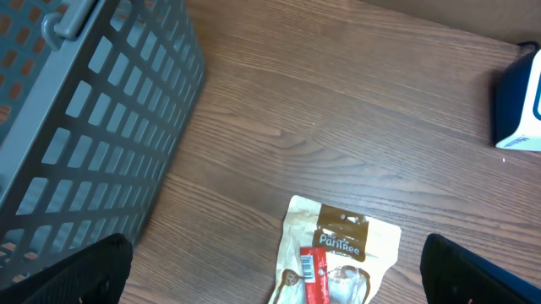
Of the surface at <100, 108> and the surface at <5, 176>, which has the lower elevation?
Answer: the surface at <100, 108>
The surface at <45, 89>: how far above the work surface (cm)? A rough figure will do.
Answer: 27 cm
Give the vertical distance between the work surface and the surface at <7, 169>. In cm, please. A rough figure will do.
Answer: 27 cm
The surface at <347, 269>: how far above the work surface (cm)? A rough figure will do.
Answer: 3 cm
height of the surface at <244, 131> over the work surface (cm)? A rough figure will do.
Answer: 0 cm
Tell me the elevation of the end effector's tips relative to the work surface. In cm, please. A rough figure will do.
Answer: 31 cm
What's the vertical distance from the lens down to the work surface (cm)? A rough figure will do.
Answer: 41 cm
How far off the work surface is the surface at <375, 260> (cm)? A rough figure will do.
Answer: 2 cm
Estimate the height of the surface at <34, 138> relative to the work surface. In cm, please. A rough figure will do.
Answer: 27 cm
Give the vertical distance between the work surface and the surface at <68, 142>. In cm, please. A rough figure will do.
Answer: 23 cm
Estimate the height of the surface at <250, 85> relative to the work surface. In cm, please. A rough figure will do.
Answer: 0 cm
